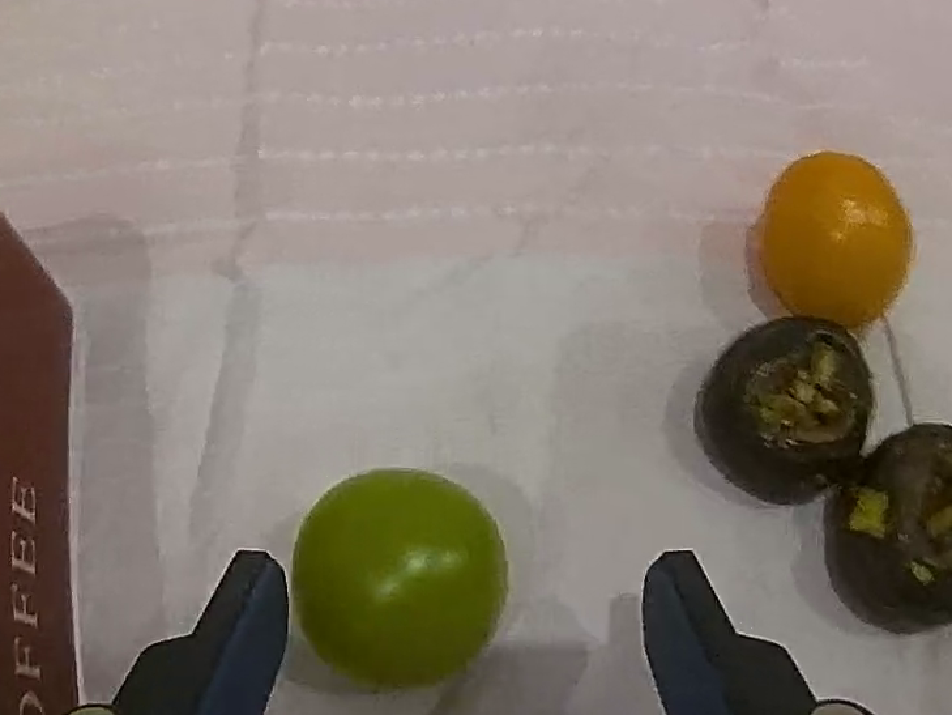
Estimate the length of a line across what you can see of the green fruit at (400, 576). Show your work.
True size ≈ 3.6 cm
Opposite edges: (400, 469), (400, 686)
Size in the image = 686 - 469 = 217 px
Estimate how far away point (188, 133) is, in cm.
19.8
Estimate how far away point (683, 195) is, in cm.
19.1
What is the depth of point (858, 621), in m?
0.146
